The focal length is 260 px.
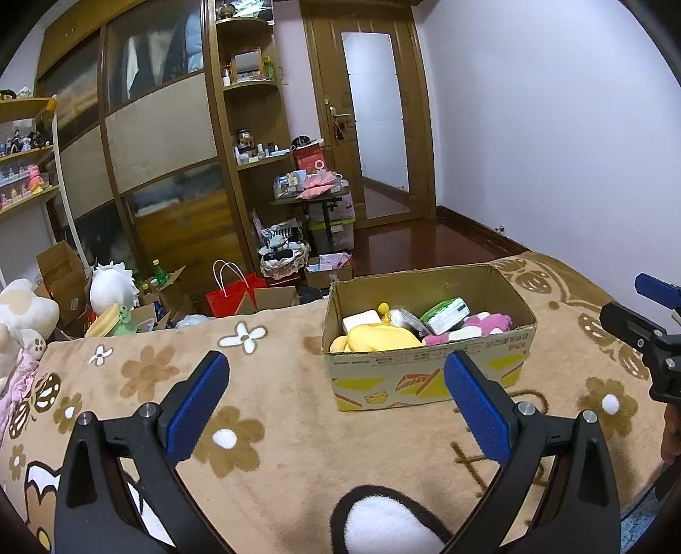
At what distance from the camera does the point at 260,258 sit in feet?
4.60

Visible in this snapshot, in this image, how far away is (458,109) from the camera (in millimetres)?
1480

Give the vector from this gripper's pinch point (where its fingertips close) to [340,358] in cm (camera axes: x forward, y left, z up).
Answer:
(11.8, -0.3, -4.3)

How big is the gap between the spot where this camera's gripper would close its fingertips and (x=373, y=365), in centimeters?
13.5

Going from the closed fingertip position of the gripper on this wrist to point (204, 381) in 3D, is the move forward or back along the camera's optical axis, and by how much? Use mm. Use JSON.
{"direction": "back", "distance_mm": 49}

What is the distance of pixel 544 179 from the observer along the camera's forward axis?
1002mm

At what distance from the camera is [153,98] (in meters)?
0.85

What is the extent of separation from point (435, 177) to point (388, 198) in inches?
19.95

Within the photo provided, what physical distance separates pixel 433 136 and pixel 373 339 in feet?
7.14

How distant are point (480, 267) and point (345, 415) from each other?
27.6 cm

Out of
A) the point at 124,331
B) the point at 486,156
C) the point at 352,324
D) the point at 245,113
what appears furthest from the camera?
the point at 486,156

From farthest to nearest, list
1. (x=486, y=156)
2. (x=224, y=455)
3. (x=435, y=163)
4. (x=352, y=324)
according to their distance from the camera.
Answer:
(x=435, y=163), (x=486, y=156), (x=352, y=324), (x=224, y=455)

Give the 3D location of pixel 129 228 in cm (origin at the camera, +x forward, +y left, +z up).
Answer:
(112.0, 117.4, 28.4)

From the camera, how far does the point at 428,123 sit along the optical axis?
178.6cm

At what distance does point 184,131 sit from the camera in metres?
0.99

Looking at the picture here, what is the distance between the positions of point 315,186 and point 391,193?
3.621ft

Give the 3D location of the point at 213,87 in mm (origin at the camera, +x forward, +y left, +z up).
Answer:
(920, 601, 927)

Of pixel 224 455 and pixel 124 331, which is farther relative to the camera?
pixel 124 331

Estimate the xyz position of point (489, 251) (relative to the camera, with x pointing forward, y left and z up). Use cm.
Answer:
(158.3, -104.4, 18.7)

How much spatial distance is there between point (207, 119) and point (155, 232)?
2.346 feet

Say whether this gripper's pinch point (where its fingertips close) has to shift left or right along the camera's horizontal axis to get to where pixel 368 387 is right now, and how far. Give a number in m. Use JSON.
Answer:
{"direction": "right", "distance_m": 0.035}

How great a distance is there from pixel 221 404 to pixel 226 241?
1.21 metres

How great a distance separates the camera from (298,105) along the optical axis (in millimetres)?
1558

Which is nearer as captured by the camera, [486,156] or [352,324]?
[352,324]

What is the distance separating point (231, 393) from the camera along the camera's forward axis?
1.132ft

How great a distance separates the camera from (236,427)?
0.953 feet

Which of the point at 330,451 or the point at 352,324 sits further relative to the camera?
the point at 352,324
